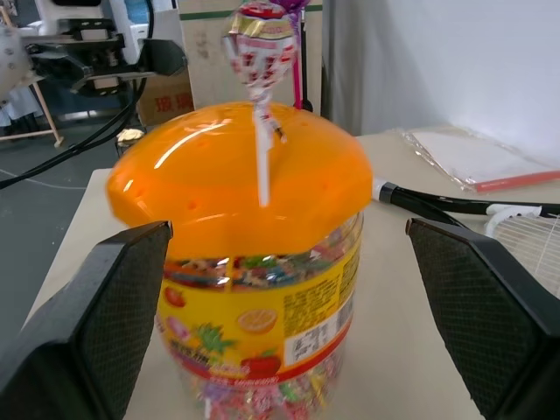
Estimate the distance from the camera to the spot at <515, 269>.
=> 6.6 centimeters.
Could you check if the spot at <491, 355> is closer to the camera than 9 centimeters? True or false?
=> True.
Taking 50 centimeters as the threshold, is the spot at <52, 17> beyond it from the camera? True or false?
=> False.
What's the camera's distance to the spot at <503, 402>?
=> 6.2 centimeters.
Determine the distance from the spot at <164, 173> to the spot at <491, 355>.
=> 14.4 centimeters.
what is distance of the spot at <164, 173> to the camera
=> 16.5 centimeters.
